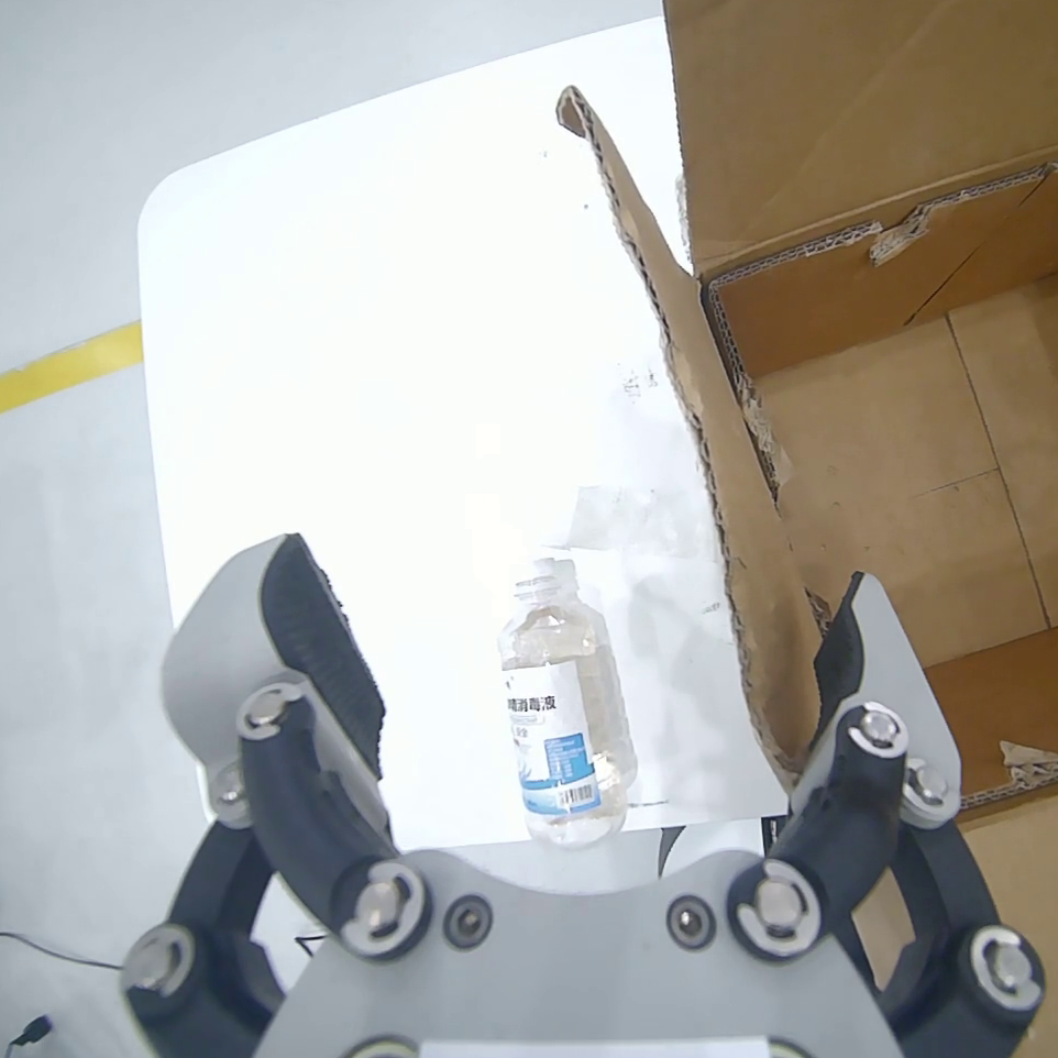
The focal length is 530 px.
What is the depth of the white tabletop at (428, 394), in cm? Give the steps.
Actual span ≈ 58.5 cm
Opposite edges: (383, 97), (497, 840)
Span in pixels = √((497 - 383)² + (840 - 97)²) = 752 px
Depth = focal length × actual span / span in pixels = 530 × 58.5 / 752 = 41.2 cm
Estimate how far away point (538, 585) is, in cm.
33.7
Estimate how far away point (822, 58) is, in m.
0.15
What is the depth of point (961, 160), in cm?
18.7
